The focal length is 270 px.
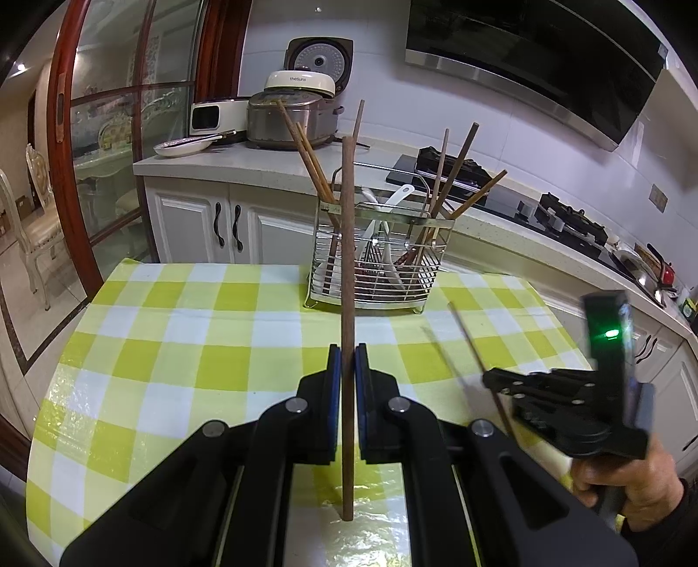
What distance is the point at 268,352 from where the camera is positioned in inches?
10.94

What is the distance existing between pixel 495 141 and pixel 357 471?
3.584ft

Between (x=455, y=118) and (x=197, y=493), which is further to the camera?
(x=455, y=118)

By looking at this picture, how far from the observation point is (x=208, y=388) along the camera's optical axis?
22.7 cm

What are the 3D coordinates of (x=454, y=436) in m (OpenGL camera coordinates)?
(0.033, -0.046, -0.069)

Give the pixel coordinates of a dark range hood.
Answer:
[532,57]

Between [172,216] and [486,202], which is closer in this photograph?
[486,202]

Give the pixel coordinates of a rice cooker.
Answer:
[296,118]

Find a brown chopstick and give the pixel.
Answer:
(347, 305)

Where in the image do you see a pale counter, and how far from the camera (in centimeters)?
[209, 159], 58.2 centimeters

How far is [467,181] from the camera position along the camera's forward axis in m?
0.617

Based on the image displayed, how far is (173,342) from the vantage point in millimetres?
259

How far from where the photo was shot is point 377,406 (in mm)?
82

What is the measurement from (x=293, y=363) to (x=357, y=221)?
16.3 cm

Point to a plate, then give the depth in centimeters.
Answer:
(180, 148), 58.7 centimeters

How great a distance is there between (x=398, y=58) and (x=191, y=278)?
1001mm

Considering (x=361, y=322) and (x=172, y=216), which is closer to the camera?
(x=361, y=322)

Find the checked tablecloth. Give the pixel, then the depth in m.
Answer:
[183, 331], 0.274 m

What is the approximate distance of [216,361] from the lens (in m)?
0.254

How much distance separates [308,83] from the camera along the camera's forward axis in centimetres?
59.3

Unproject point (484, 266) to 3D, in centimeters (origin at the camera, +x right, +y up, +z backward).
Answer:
(29.3, 4.5, -52.6)

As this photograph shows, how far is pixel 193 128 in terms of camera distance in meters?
0.695

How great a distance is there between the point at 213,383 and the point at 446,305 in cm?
33.2
